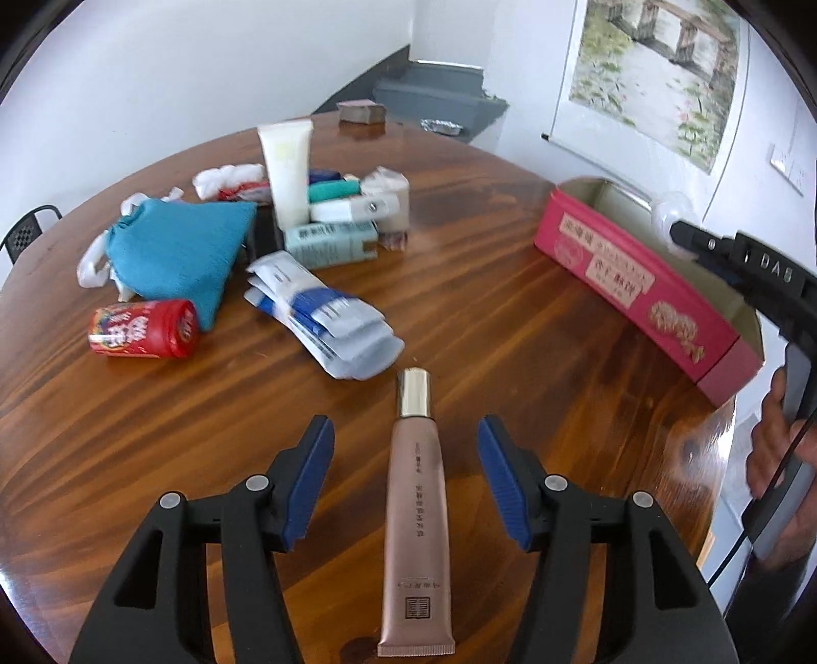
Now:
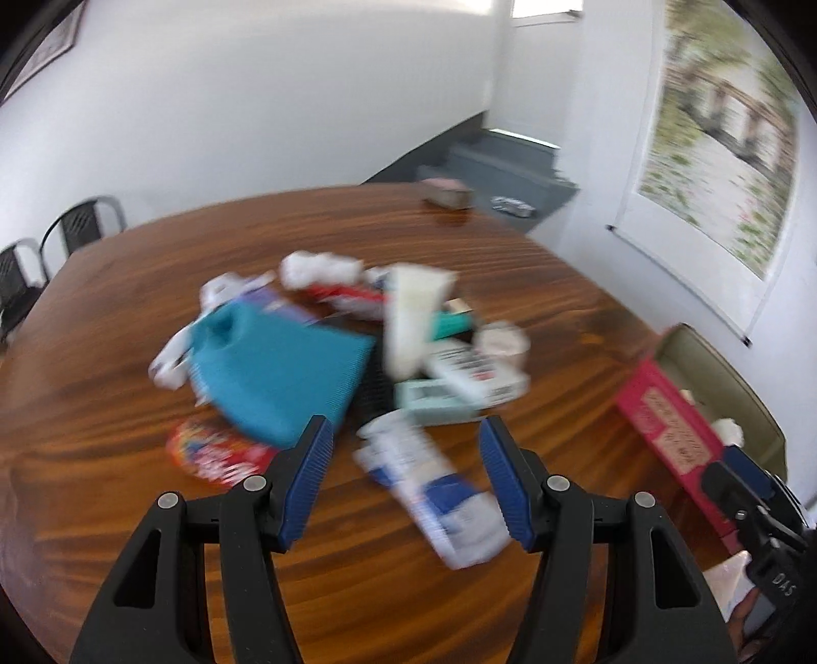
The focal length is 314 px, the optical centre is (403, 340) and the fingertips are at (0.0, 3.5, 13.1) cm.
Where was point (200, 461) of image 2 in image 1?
[109, 330]
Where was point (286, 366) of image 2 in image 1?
[178, 231]
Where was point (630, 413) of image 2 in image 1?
[551, 248]
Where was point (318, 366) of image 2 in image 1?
[207, 227]
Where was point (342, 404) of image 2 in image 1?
[230, 256]
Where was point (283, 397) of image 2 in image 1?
[176, 259]
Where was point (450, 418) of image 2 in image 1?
[337, 253]
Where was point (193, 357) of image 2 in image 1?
[107, 251]
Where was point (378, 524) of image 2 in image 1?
[263, 357]
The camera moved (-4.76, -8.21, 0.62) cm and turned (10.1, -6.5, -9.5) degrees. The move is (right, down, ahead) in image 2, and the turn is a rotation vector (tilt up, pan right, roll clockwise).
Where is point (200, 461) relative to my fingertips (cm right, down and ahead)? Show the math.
Same point in image 1: (109, 330)
Lens distortion: too large to triangulate
Depth: about 15.2 cm
Right of the camera: about -12.3 cm
Down from the camera: about 7.4 cm
From the fingertips = (right, down, depth) - fingertips = (-12.3, 7.4, 15.2) - (0.0, 3.5, 13.1) = (-12.3, 3.9, 2.1) cm
If I closed now, would that point be between the fingertips? no
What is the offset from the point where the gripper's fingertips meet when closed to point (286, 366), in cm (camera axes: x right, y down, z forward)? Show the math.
Same point in image 1: (178, 231)
Lens distortion: too large to triangulate
Depth: about 18.7 cm
Right of the camera: about -7.3 cm
Down from the camera: about 1.6 cm
From the fingertips = (right, down, depth) - fingertips = (-7.3, 1.6, 18.7) - (0.0, 3.5, 13.1) = (-7.3, -1.9, 5.6) cm
If I closed now, would that point be between the fingertips? no
